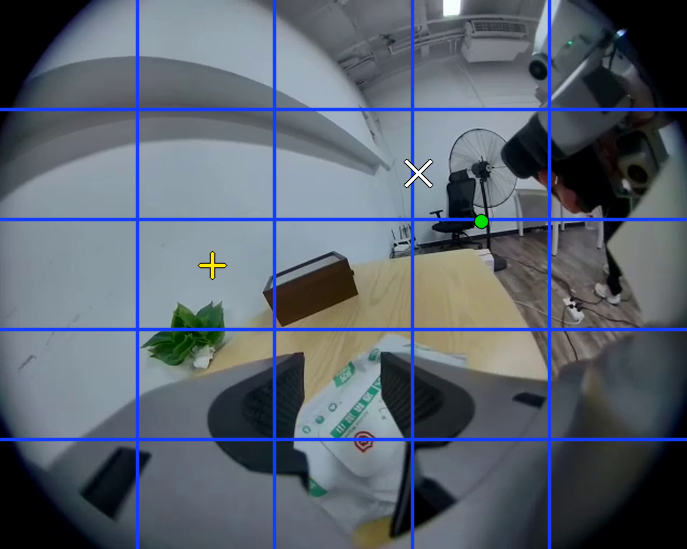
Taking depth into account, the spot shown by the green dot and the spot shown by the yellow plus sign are 308.9 centimetres apart.
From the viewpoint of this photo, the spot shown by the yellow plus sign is 37.1 centimetres away.
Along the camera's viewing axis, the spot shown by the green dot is 200.8 centimetres out.
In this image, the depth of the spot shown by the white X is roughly 223.4 centimetres.
